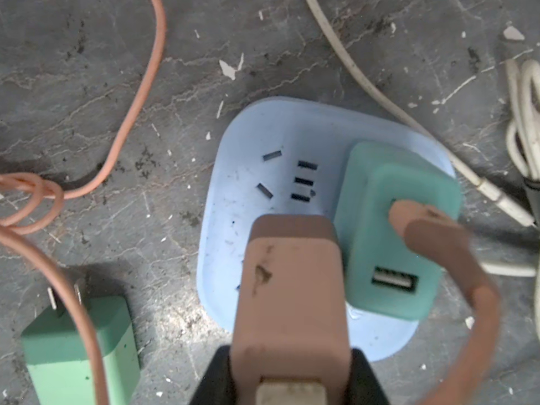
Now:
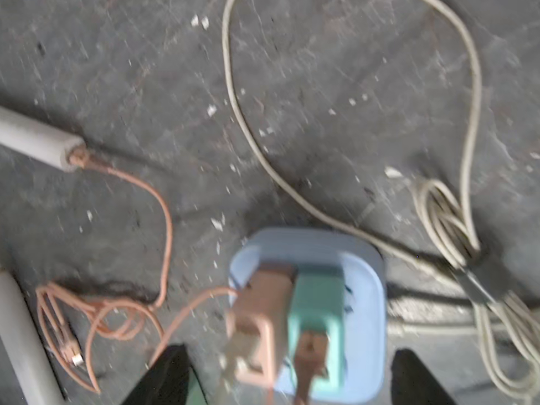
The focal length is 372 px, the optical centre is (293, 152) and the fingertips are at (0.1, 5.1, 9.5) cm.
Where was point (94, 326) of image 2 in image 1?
out of view
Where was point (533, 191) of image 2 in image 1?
out of view
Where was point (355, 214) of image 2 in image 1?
[443, 86]
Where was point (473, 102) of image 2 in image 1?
out of view
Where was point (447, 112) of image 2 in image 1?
out of view
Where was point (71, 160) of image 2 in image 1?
out of view
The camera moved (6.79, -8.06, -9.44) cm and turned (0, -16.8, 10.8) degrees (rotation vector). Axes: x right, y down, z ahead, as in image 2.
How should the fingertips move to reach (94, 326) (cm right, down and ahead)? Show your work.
Same point in image 1: out of view, so can't triangulate
Estimated depth ≈ 28.3 cm
Right of the camera ≈ -15.1 cm
Down from the camera ≈ 12.3 cm
From the fingertips = (right, down, depth) - fingertips = (-15.1, 12.3, 28.3) - (0.1, 5.1, 9.5) = (-15.2, 7.2, 18.8) cm
Between the fingers? no
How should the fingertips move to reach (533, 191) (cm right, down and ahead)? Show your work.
Same point in image 1: out of view, so can't triangulate
Estimated depth ≈ 20.5 cm
Right of the camera ≈ 13.3 cm
Down from the camera ≈ 2.0 cm
From the fingertips = (right, down, depth) - fingertips = (13.3, 2.0, 20.5) - (0.1, 5.1, 9.5) = (13.2, -3.1, 11.0) cm
Between the fingers? no
